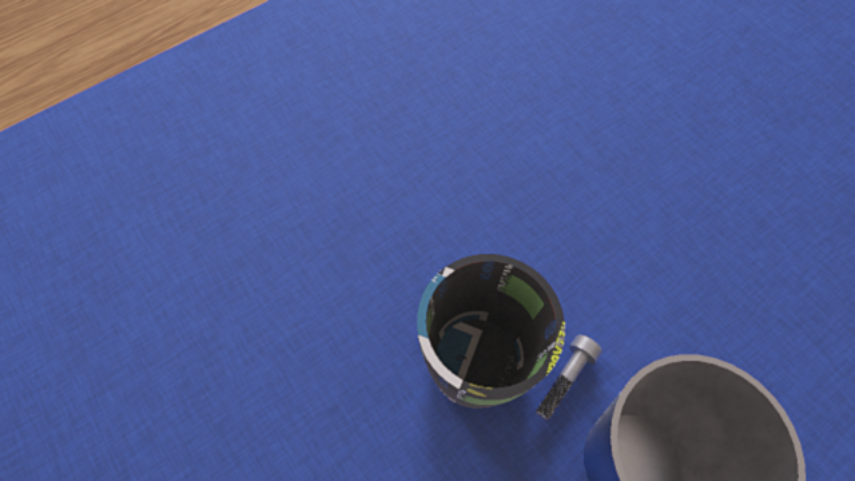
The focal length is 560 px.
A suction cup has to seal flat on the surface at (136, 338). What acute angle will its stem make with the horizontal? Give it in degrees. 90
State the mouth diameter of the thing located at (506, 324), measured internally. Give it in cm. 6.7
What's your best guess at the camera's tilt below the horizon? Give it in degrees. 65
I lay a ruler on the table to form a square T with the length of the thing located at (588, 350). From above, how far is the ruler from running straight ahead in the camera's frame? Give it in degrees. 52
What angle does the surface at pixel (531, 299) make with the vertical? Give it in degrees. 3
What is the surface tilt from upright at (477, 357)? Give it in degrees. 90
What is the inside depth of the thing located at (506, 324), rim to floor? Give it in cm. 8.6
